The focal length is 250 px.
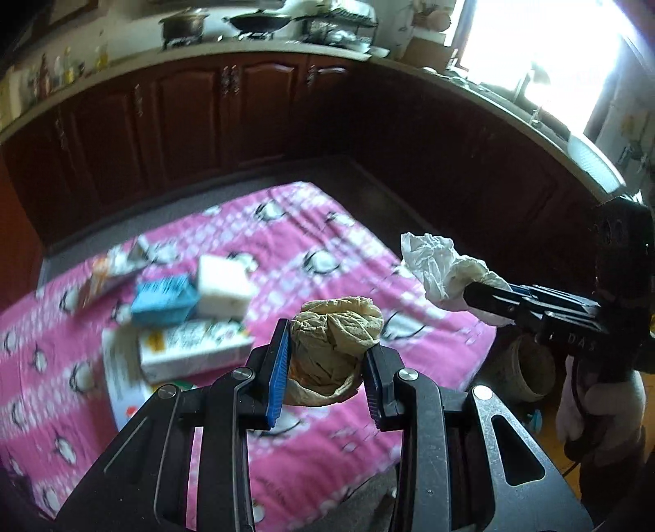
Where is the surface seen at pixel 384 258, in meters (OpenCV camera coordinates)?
(0.095, -0.017, 0.393)

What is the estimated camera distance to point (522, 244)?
2.851 ft

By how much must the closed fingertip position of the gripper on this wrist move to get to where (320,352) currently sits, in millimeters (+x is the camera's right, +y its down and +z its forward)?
(-1, 2, -22)

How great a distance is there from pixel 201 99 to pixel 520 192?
56.67 inches

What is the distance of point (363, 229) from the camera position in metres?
0.434

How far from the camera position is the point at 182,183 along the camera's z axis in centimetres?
111.2

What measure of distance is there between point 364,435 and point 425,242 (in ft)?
0.581

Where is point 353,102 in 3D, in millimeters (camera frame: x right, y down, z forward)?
(177, -1019, 1305)

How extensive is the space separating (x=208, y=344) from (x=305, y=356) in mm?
157

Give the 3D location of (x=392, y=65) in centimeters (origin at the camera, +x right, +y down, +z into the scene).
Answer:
(36.4, -108.8, 98.8)

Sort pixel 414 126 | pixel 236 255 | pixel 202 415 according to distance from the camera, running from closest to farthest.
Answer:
pixel 202 415 < pixel 236 255 < pixel 414 126

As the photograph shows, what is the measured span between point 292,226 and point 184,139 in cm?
97.0

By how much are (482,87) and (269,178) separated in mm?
1506

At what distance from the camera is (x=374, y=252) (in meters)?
0.399

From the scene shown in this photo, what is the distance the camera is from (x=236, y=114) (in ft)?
3.303

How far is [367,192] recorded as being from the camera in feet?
4.809

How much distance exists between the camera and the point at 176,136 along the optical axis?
0.904 metres

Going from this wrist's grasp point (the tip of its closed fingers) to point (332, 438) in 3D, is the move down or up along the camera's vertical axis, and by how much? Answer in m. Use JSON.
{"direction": "down", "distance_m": 0.123}

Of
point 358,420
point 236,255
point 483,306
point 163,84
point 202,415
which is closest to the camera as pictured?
point 202,415

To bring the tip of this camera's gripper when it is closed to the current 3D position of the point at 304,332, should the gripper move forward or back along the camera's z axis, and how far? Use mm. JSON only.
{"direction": "back", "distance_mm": 19}

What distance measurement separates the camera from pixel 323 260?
374 mm

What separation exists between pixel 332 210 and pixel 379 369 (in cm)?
39.0

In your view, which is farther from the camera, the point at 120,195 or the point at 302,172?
the point at 302,172

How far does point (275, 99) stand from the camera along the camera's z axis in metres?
1.051

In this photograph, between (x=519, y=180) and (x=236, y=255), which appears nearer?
(x=236, y=255)

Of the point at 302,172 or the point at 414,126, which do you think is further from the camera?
the point at 302,172

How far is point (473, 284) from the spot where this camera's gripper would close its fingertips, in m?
0.111
